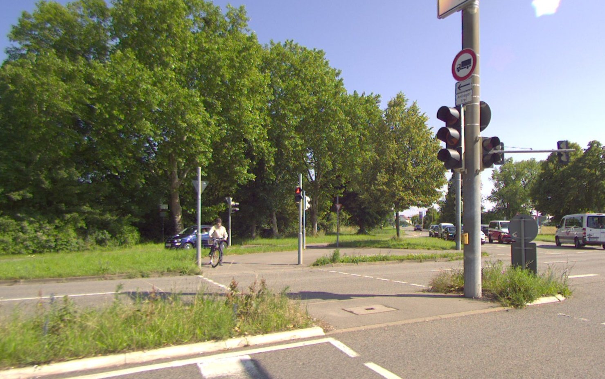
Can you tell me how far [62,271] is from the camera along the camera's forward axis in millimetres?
11882

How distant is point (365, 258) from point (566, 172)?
55.9m

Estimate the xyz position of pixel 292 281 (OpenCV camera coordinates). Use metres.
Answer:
(-0.23, 2.15, 9.75)

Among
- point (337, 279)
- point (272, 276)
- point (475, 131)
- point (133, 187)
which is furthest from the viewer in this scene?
point (133, 187)

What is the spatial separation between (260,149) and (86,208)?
1230 cm

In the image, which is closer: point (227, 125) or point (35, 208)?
point (35, 208)

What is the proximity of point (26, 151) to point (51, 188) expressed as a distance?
2.31 metres

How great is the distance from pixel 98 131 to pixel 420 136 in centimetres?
1860

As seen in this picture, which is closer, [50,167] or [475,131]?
[475,131]

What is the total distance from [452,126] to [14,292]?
970 cm

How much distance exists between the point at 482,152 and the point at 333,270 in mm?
6434

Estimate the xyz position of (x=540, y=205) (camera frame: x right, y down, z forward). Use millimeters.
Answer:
(38367, 2380, 61942)

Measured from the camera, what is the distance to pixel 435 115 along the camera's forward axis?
7559 mm

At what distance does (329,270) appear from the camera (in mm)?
12735

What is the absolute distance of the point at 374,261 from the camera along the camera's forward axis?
1618 cm

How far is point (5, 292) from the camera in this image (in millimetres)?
8914

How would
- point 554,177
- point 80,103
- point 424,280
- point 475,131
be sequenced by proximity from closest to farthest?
point 475,131
point 424,280
point 80,103
point 554,177

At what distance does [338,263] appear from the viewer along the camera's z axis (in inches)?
605

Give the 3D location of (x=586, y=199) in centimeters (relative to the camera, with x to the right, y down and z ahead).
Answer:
(4142, 138, 5549)

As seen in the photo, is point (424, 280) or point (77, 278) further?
point (77, 278)

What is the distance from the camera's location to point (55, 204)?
23190mm

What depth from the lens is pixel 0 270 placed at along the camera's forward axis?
453 inches

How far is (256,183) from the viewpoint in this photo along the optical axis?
3480cm
